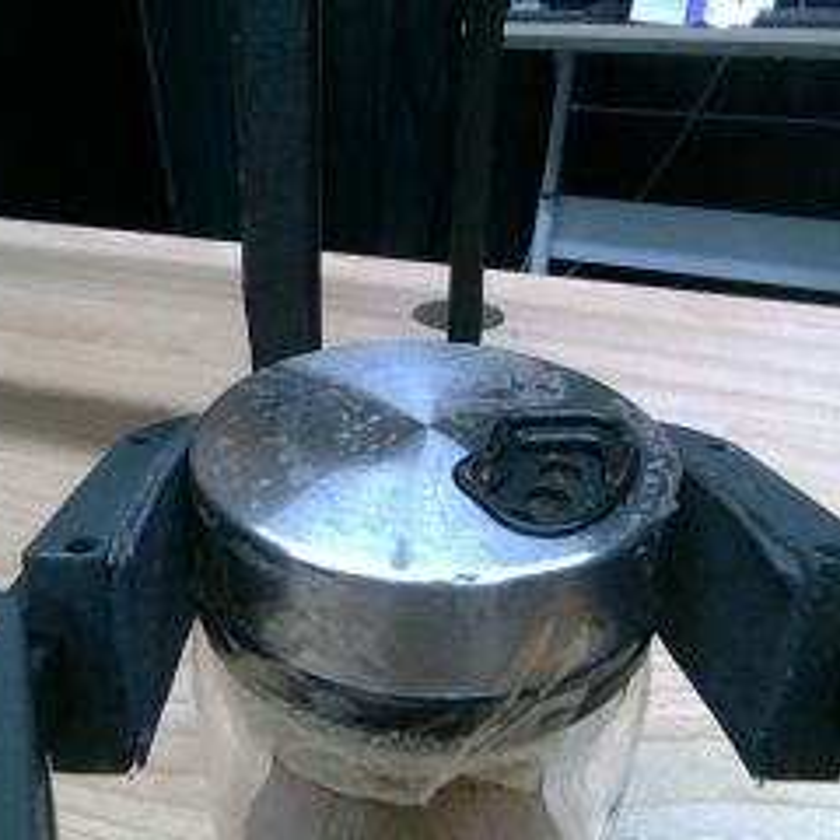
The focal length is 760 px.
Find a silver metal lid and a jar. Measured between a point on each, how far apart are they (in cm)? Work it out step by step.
Silver metal lid: pixel (421, 586), depth ≈ 5.7 cm
Jar: pixel (439, 481), depth ≈ 6.8 cm
Difference across the image ≈ 0.8 cm
Depth difference = 6.8 - 5.7 = 1.1 cm
Total distance = sqrt(difference across the image^2 + depth difference^2) = sqrt(0.8^2 + 1.1^2) = 1.4 cm
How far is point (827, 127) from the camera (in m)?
1.532
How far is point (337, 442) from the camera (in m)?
0.074
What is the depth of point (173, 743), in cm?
17.4
